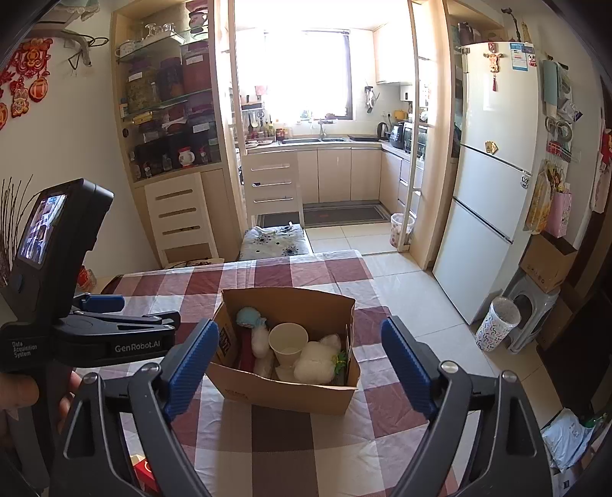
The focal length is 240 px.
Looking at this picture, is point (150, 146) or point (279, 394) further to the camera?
point (150, 146)

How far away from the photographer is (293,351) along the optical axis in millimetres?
398

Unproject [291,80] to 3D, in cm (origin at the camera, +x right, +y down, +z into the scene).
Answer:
(-10.7, -218.7, 234.7)

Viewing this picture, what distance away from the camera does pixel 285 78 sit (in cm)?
232.3

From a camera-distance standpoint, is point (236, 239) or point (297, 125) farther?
point (297, 125)

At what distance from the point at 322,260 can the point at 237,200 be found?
2.774 ft

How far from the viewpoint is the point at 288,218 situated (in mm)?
2208

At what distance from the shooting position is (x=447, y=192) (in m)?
1.331

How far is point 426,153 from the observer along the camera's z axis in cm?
142.1

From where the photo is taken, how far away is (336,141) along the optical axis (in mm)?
2434

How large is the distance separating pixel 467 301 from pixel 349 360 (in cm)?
137.3

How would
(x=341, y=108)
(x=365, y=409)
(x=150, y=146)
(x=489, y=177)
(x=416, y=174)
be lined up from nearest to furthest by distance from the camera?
(x=365, y=409), (x=489, y=177), (x=150, y=146), (x=416, y=174), (x=341, y=108)

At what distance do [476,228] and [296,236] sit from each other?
1101mm

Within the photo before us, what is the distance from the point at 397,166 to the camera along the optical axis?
2095 millimetres

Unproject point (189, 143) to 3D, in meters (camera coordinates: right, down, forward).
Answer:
(-0.616, -0.622, 1.099)

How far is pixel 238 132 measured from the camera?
1.281 metres

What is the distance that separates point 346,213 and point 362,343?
7.370 ft

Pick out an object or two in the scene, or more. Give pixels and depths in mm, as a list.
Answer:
- box (283, 394): 290 mm
